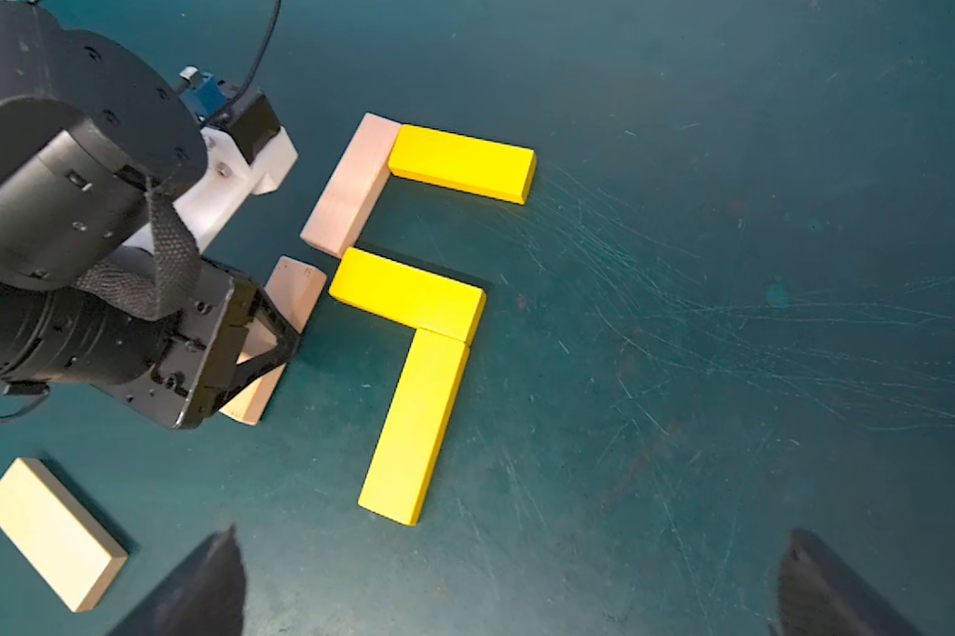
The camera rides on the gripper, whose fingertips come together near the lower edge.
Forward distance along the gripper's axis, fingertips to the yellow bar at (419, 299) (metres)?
0.252
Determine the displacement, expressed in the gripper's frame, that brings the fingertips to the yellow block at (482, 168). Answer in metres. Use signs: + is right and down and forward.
[-0.011, 0.053, 0.308]
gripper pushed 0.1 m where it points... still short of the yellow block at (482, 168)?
Yes.
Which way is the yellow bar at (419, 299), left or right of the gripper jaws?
left
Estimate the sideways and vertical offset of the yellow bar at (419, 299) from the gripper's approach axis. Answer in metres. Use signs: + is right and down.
[-0.047, 0.109]
